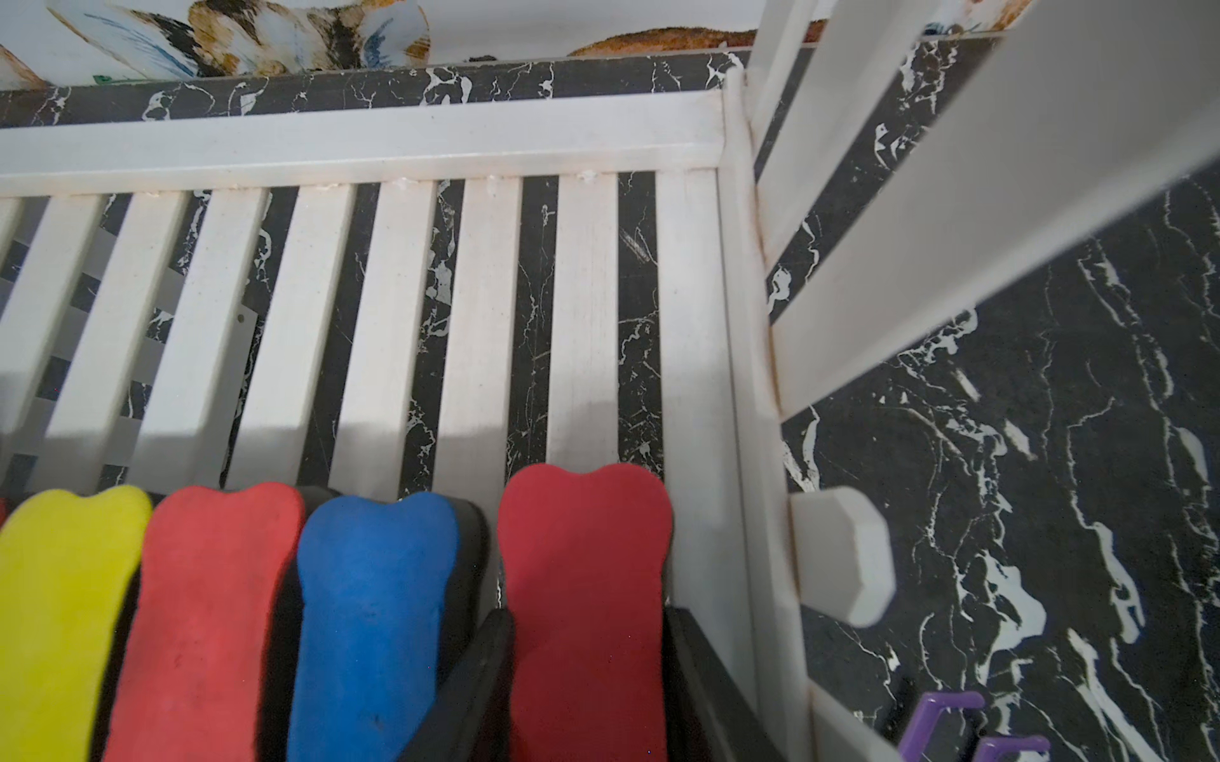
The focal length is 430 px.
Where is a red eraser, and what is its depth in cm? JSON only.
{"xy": [586, 588], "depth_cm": 8.8}
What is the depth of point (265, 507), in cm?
9.7
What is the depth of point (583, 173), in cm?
14.3
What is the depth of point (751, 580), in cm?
10.4
